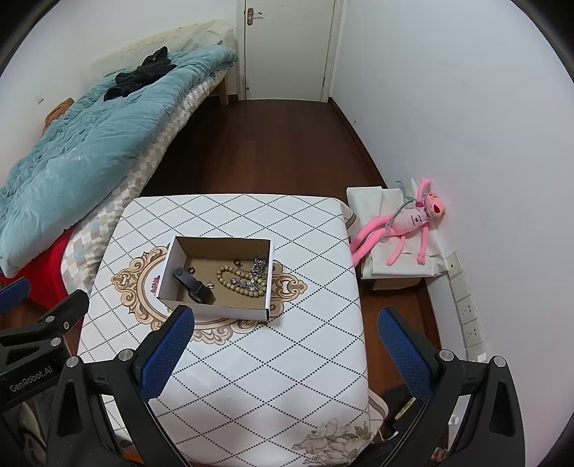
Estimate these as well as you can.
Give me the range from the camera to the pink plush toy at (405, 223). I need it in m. Approx. 0.759m
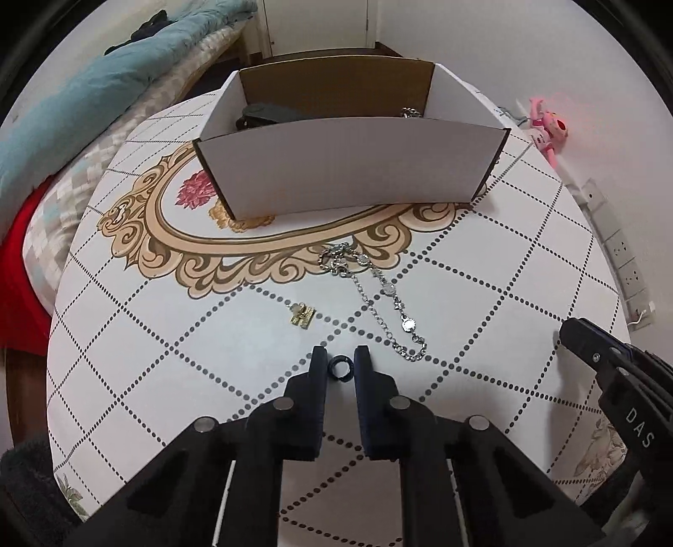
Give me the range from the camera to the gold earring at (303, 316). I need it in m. Approx. 0.140m
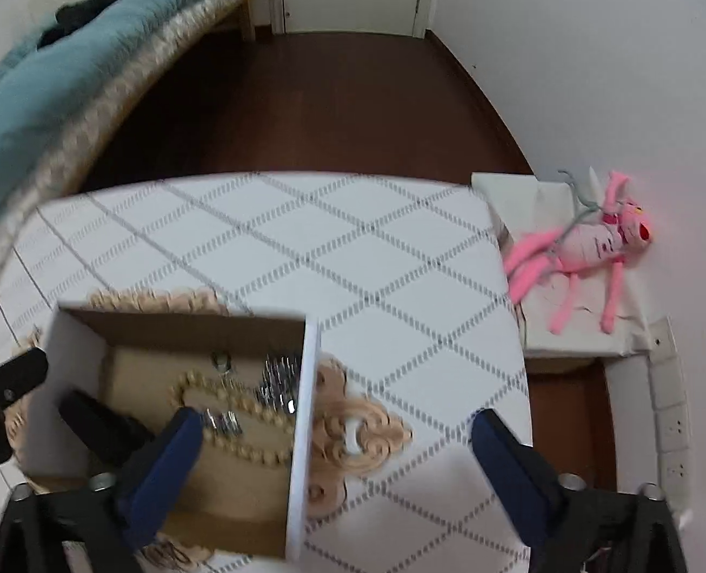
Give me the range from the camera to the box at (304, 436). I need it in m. Approx. 0.136m
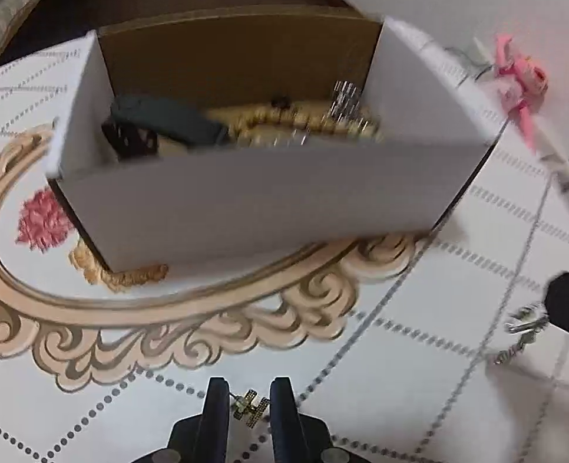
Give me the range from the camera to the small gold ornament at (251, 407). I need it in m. Approx. 0.134m
